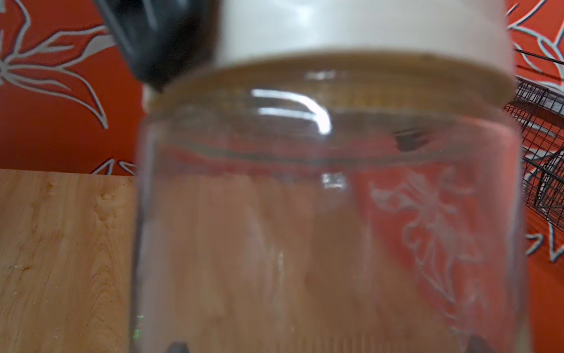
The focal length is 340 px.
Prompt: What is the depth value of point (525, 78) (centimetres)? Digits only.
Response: 49.4

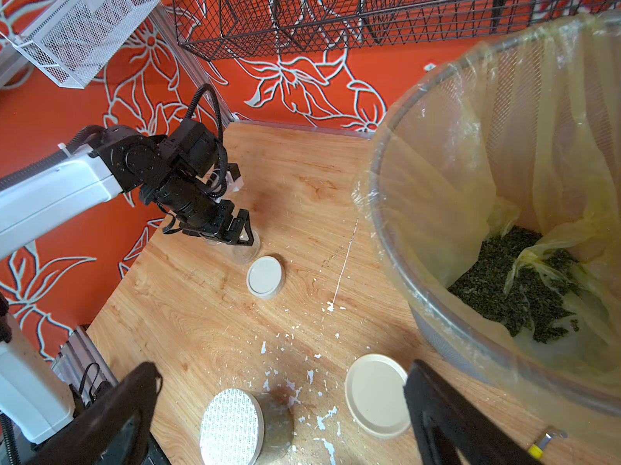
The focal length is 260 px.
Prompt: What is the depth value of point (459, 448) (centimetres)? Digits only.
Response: 7.6

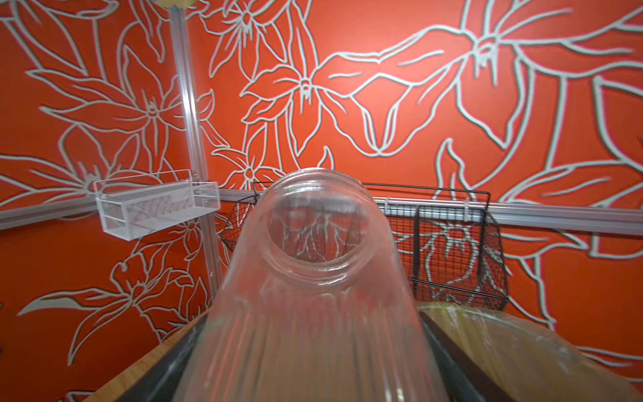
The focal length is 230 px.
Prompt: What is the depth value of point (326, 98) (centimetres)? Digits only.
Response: 53.4

